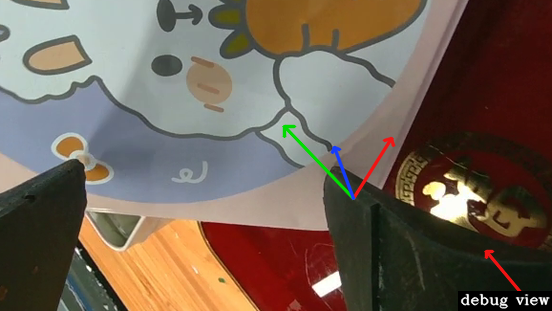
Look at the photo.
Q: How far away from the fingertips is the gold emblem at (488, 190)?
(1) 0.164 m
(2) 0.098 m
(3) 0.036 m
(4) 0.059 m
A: 2
